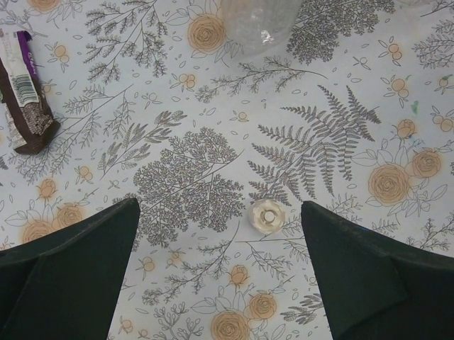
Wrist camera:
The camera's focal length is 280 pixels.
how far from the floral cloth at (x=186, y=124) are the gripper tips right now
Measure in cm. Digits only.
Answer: 15.5
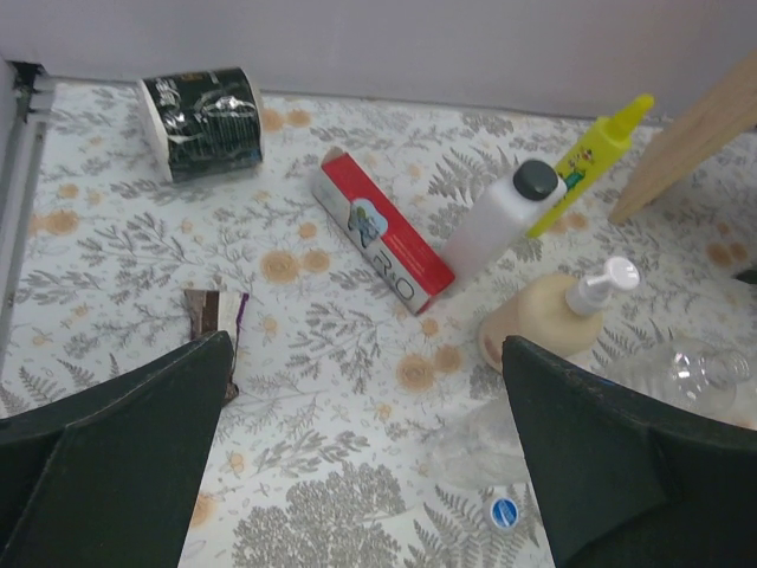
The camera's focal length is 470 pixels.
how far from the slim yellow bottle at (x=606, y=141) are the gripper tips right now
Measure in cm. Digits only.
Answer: 40.9
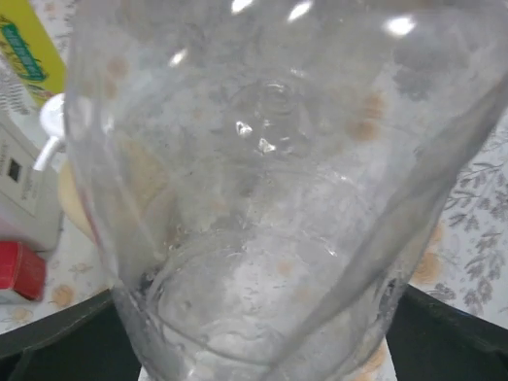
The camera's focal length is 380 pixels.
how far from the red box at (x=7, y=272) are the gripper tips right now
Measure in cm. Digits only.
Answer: 25.8
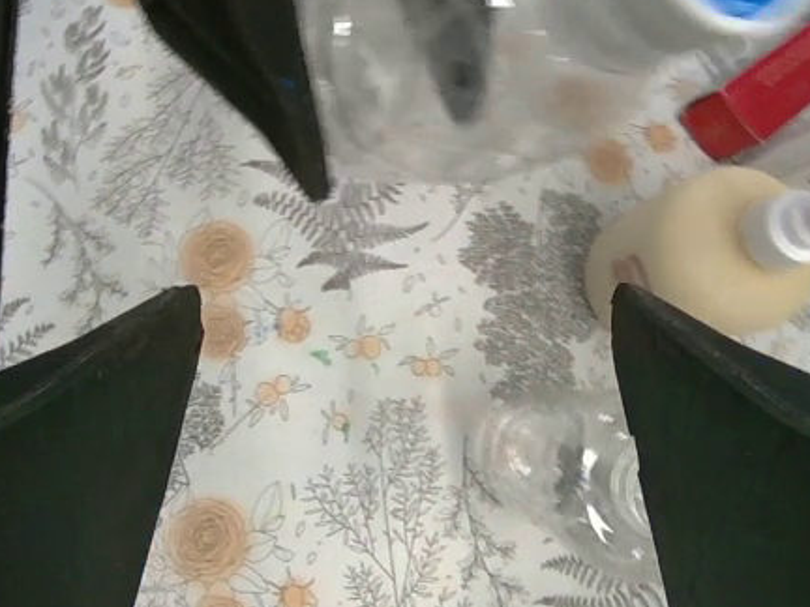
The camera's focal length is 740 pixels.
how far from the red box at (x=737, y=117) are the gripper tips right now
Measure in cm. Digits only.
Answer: 33.4
